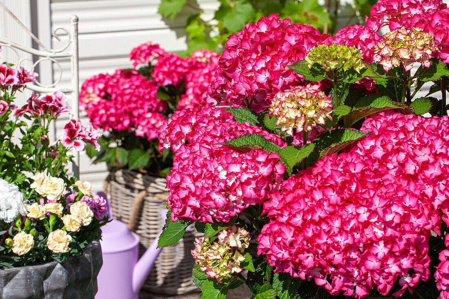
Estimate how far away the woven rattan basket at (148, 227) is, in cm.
293.5
